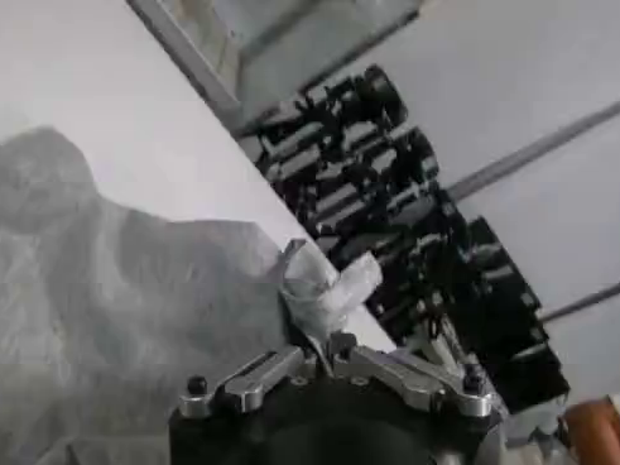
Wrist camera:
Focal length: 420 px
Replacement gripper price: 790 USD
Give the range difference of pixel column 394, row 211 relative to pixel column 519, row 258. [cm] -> -67 cm
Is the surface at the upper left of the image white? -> Yes, it is.
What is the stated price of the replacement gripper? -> 790 USD
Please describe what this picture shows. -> The picture shows a tilted view past a black and metallic gripper towards a crumpled grey sheet of material on a white surface, with a cluster of dark equipment in the background.
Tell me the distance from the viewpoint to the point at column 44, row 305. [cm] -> 20 cm
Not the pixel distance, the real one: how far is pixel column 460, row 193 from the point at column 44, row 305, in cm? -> 193 cm
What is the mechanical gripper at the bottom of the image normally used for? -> It is normally used for grasping and holding objects.
